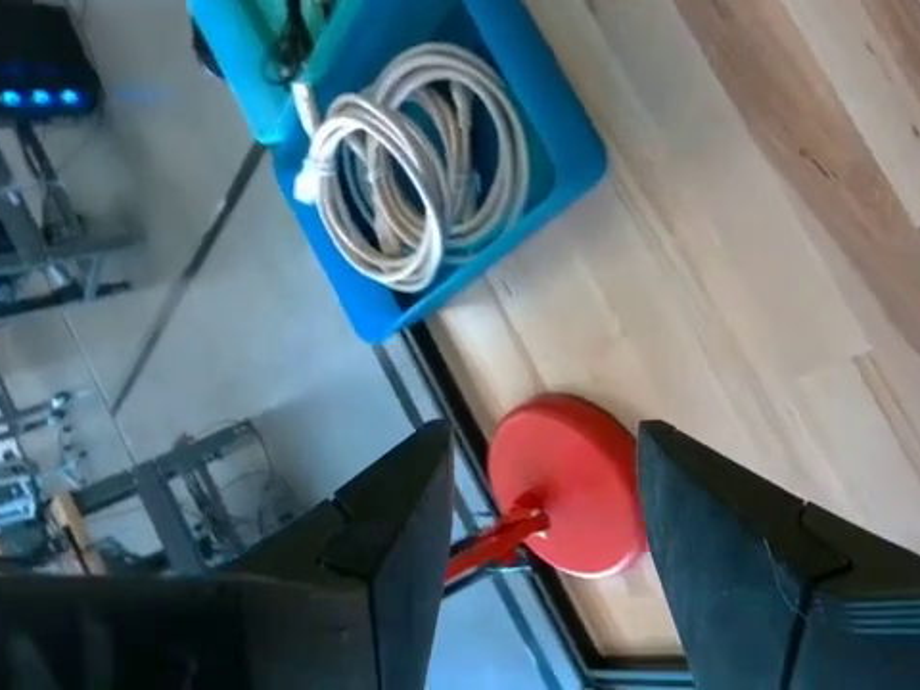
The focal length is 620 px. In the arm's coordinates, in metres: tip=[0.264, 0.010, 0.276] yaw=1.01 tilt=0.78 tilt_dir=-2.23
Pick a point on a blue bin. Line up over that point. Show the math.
Blue bin: pixel (562, 154)
Going straight down, the gripper lands at: (918, 274)
Offset right in the picture ~ -0.168 m
Offset up in the picture ~ 0.059 m
Picture right, in the arm's axes = (cos(yaw), sin(yaw)) = (cos(1.01), sin(1.01)) = (0.532, 0.847)
Picture up, in the arm's axes = (-sin(yaw), cos(yaw)) = (-0.847, 0.532)
Move = offset right * picture right + offset up * picture up = -0.168 * (0.532, 0.847) + 0.059 * (-0.847, 0.532) = (-0.139, -0.111) m
New position = tip + move = (0.264, 0.010) + (-0.139, -0.111) = (0.125, -0.101) m
Length of the move = sqrt((-0.139)**2 + (-0.111)**2) = 0.178 m
Lined up before moving (within 0.02 m)? 0.178 >= 0.02, so no
